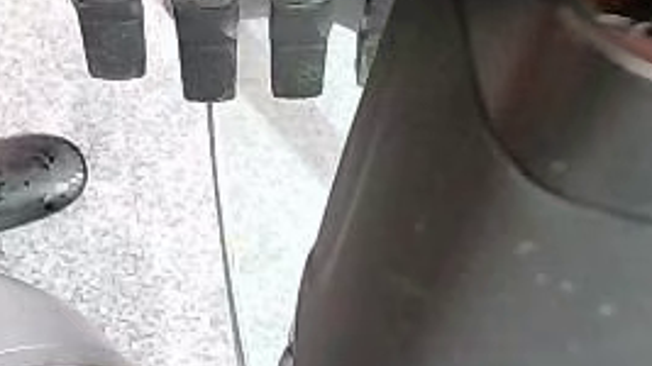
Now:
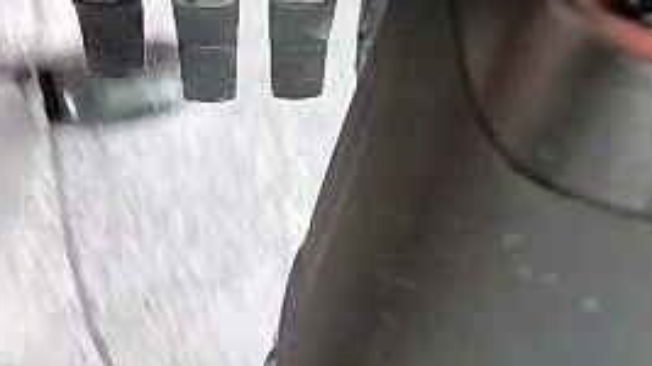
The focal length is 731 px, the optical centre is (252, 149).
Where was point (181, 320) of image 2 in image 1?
out of view
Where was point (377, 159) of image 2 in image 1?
on the gripper
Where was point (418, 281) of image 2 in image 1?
on the gripper
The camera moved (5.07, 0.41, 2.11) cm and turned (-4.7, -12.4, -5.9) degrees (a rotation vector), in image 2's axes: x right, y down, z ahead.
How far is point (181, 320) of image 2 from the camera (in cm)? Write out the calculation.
Same point in image 1: out of view, so can't triangulate
Estimated depth ~ 59.4 cm
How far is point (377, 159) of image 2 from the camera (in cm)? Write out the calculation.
Same point in image 1: it moves with the camera, so can't triangulate
Estimated depth ~ 6.5 cm
